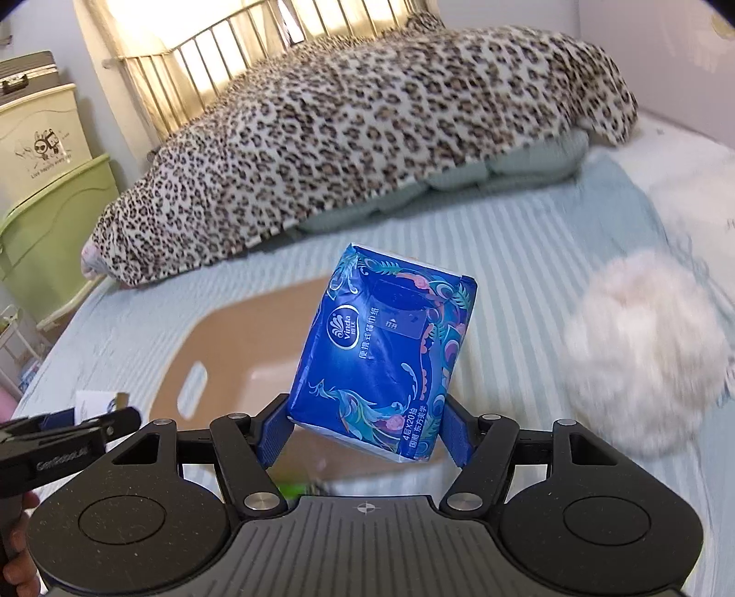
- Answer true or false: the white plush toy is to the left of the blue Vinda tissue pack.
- false
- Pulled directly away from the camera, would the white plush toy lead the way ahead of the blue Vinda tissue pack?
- yes
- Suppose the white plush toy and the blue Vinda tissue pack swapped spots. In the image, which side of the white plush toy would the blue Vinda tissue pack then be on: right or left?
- right
